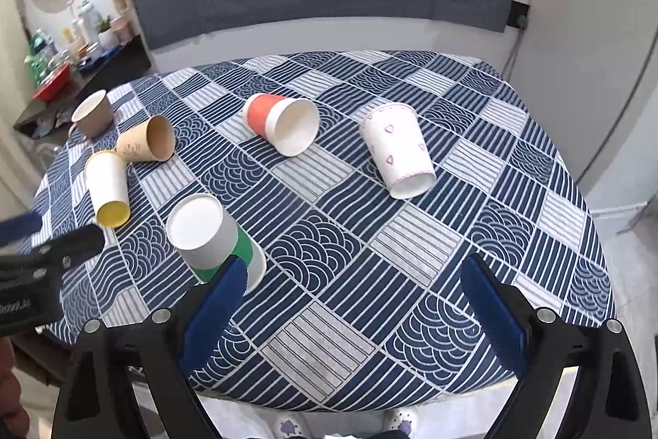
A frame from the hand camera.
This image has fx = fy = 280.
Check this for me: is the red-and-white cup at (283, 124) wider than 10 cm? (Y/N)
N
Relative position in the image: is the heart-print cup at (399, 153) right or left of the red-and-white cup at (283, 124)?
right
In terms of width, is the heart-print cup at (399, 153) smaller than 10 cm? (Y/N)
Y
